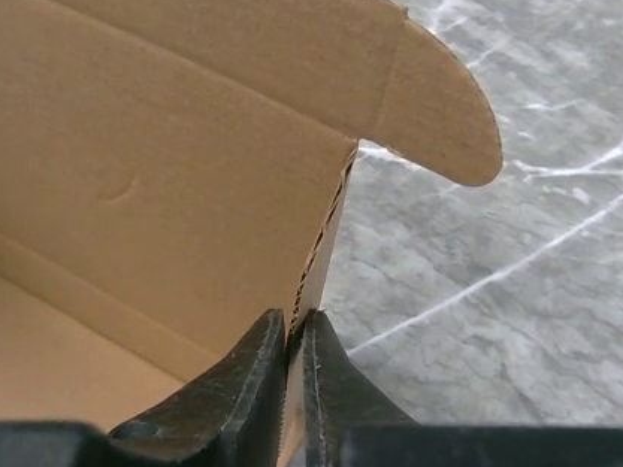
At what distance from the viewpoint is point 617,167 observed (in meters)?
0.274

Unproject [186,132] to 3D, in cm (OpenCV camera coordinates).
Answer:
(-3.1, -2.5, 14.8)

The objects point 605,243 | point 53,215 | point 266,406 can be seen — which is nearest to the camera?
point 266,406

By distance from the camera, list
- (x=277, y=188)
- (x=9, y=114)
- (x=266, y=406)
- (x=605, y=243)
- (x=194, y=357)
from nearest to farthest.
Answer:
1. (x=266, y=406)
2. (x=277, y=188)
3. (x=9, y=114)
4. (x=194, y=357)
5. (x=605, y=243)

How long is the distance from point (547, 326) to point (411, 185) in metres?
0.087

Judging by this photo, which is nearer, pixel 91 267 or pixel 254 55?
pixel 254 55

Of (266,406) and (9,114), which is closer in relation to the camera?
(266,406)

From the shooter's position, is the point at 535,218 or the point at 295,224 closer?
the point at 295,224

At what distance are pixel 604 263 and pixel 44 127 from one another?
230mm

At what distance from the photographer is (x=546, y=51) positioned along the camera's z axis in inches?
11.73

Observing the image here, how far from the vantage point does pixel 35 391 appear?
249 millimetres

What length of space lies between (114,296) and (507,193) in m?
0.179

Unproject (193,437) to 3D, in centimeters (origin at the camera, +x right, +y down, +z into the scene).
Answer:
(-1.4, 2.5, 7.1)

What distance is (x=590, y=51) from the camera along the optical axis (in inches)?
11.67

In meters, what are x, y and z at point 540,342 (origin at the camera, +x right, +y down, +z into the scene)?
(0.098, 0.047, 0.249)

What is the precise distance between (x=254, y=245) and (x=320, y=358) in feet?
0.208

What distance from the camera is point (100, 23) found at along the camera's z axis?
138mm

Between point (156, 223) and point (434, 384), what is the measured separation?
13.7cm

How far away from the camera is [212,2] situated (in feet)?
0.397

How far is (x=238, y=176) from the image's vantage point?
0.489 feet

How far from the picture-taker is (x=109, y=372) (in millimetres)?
252

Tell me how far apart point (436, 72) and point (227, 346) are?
13.7cm

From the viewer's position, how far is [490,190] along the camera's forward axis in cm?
27.4
